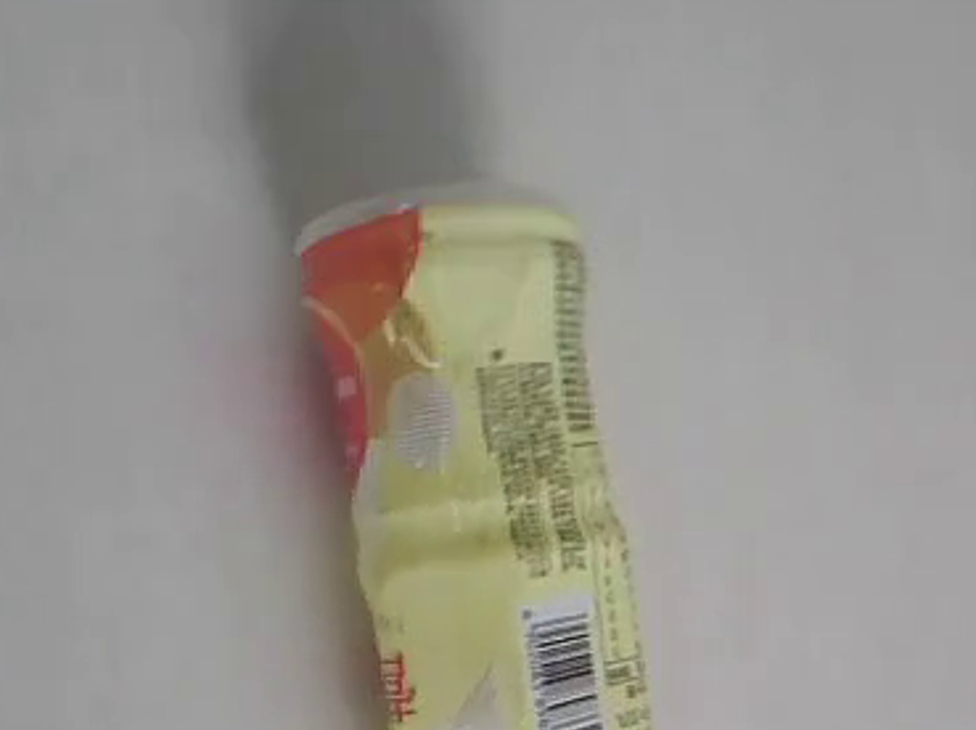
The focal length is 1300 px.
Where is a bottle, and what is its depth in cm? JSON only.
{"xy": [495, 625], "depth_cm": 27.1}
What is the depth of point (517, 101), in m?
0.350
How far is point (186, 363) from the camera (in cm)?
30.0
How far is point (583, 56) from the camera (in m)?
0.362
